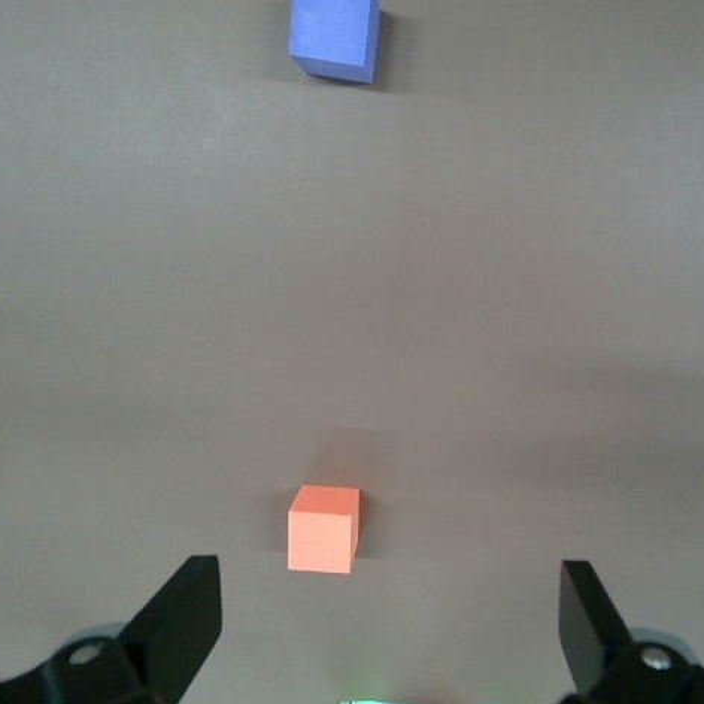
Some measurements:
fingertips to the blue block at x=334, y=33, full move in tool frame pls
left 6.2 cm, then up 27.7 cm, then forward 31.0 cm
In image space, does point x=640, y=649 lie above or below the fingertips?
below
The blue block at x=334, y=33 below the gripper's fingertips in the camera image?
no
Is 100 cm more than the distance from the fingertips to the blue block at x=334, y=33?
yes
